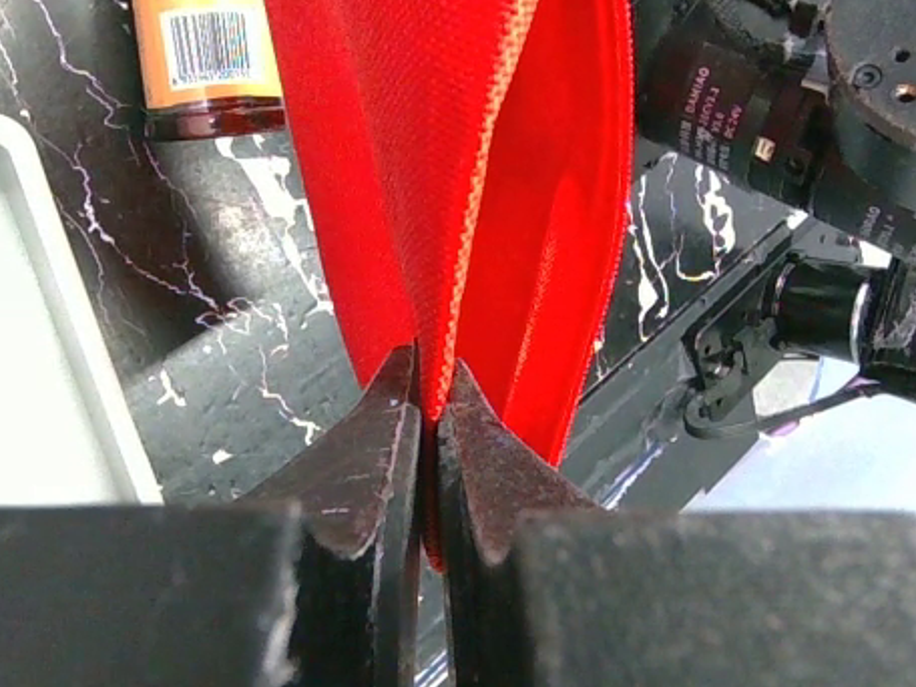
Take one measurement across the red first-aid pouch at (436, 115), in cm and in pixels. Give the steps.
True size ≈ 6.8 cm
Edges: (292, 131), (631, 94)
Apparent size = √((631 − 292)² + (131 − 94)²) = 341 px
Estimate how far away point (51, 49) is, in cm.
24.5
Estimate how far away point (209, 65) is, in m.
0.234
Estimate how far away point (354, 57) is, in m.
0.121
